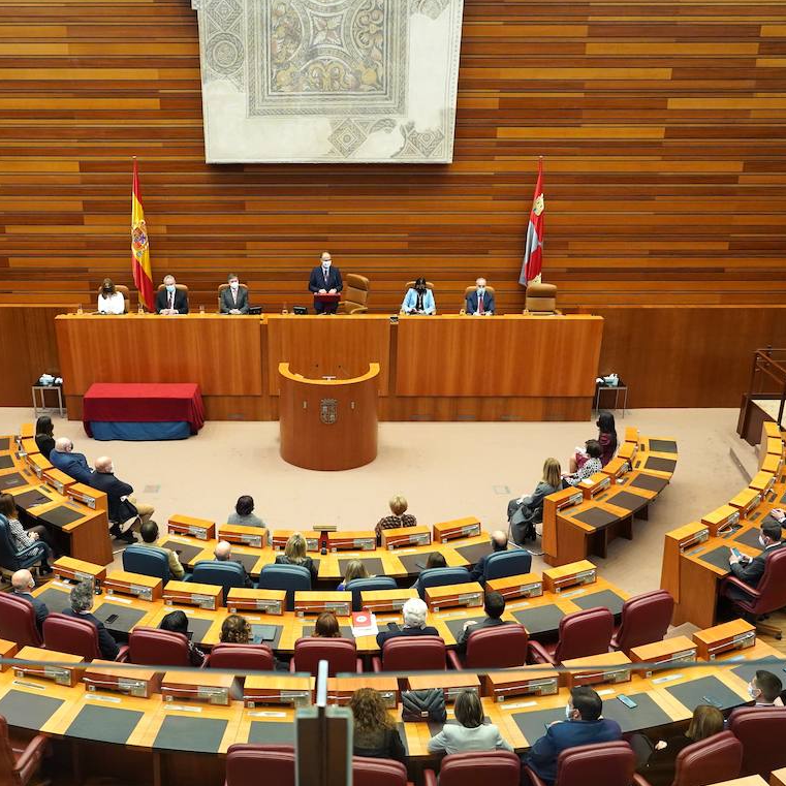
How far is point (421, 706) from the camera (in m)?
4.914
